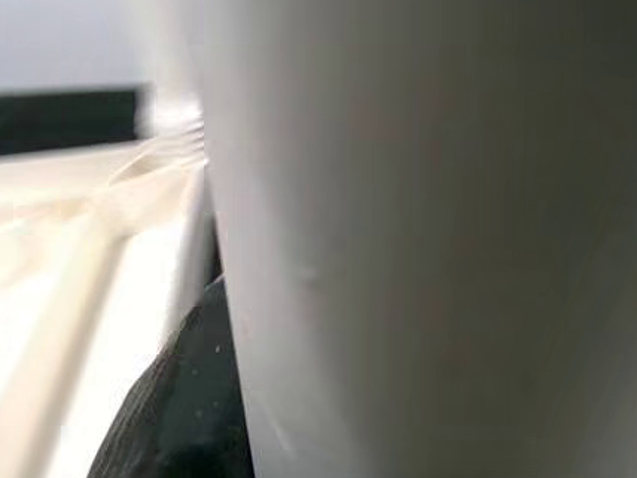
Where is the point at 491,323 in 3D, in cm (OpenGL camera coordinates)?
(1.5, -0.7, -5.3)

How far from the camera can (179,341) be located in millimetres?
70

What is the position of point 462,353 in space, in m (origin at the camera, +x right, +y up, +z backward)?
(0.013, -0.010, -0.055)

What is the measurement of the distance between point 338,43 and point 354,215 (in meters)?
0.01

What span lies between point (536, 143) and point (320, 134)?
17mm

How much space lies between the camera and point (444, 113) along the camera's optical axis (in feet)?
0.15

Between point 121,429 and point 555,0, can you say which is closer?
point 555,0

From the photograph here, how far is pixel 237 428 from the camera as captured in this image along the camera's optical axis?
0.206ft

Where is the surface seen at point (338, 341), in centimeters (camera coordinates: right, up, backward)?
(0.2, -1.0, -5.7)

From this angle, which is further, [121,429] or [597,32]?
[121,429]

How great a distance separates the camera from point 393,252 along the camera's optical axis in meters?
0.05

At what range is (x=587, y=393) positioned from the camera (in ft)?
0.18

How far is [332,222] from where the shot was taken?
0.170 ft

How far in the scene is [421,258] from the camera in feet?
0.17

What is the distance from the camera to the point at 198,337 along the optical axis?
69 millimetres

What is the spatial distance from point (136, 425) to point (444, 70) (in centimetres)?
4.5

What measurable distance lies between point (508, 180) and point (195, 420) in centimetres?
3.9

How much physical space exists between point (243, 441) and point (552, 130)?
43 millimetres

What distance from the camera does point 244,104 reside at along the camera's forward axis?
0.171 ft
